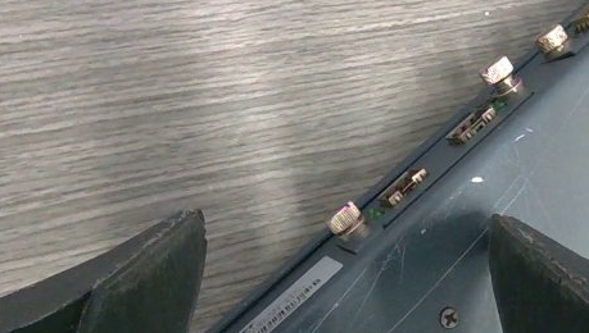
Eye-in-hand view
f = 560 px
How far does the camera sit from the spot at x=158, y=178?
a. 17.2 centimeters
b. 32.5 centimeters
a. 17.2 centimeters
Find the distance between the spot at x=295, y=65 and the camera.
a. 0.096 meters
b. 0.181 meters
b. 0.181 meters
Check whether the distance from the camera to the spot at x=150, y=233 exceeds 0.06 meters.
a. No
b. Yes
b. Yes
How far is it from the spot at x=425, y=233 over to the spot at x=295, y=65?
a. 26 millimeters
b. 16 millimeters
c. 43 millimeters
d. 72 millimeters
d. 72 millimeters
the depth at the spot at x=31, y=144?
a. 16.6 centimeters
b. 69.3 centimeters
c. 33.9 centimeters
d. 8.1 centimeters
a. 16.6 centimeters
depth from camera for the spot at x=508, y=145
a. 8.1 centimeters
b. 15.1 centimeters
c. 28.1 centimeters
b. 15.1 centimeters
